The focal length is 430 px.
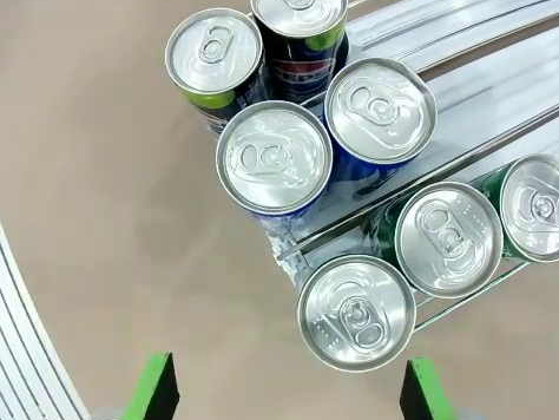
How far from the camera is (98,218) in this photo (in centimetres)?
33.7

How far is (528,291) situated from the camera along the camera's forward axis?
302 millimetres

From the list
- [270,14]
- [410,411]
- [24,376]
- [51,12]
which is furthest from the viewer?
[24,376]

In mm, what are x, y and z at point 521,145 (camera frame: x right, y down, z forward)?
(201, -57, 310)

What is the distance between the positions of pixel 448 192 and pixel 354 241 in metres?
0.144

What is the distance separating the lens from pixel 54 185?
0.344 metres

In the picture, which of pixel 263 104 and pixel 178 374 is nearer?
pixel 263 104

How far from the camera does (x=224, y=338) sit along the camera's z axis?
0.320 meters

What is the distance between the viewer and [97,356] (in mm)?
326

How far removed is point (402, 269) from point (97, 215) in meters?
0.264

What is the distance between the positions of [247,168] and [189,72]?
6.7 centimetres

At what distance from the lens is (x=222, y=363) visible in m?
0.318

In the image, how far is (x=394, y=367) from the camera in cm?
30.7

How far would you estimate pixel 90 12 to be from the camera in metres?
0.358

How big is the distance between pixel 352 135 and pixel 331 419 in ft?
0.771

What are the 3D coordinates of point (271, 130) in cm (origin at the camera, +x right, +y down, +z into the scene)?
(-0.3, -3.5, 18.5)

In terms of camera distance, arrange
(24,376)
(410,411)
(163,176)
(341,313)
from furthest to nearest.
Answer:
(24,376) → (163,176) → (341,313) → (410,411)

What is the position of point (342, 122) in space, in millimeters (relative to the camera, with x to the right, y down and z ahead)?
(28, -39, 184)

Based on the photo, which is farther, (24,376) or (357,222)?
(24,376)

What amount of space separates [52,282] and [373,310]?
11.47 inches

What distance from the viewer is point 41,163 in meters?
0.347

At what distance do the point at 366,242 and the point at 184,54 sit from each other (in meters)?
0.187

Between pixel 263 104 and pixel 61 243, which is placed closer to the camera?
pixel 263 104
